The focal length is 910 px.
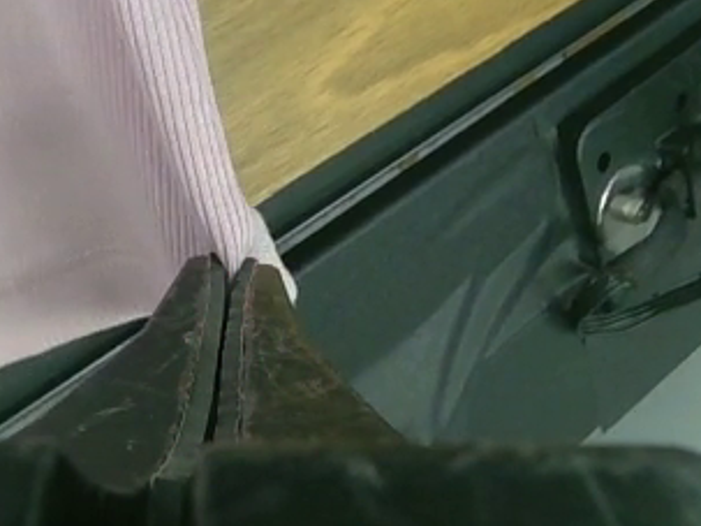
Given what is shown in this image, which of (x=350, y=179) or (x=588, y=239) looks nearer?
(x=350, y=179)

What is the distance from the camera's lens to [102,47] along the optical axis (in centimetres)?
16.8

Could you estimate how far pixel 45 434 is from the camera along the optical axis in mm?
80

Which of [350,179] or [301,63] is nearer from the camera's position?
[301,63]

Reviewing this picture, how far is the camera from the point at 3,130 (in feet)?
0.573

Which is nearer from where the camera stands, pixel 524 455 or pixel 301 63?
pixel 524 455

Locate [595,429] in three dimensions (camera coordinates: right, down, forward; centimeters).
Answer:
(8.3, 5.6, 32.4)

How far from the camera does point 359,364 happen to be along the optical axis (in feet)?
0.827

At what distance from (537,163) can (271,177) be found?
96mm

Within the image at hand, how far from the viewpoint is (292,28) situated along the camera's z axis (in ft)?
0.689

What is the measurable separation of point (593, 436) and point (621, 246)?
0.070 meters

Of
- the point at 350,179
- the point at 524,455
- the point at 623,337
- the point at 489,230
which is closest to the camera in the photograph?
the point at 524,455

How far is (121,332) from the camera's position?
7.93 inches

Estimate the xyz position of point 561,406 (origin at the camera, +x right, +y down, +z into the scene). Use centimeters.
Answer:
(6.8, 4.6, 30.9)

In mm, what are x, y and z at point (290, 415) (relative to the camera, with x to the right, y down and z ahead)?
(-6, 14, 85)

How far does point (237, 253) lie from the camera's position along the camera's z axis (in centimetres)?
16.3

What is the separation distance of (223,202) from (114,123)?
3.1 cm

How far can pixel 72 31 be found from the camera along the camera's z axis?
0.171 metres

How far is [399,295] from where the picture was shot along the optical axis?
255mm

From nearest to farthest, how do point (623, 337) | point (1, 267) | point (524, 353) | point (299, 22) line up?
point (1, 267) < point (299, 22) < point (524, 353) < point (623, 337)

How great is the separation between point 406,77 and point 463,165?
3.6cm

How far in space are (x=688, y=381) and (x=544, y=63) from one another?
14.8 cm

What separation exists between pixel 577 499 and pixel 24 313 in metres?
0.169
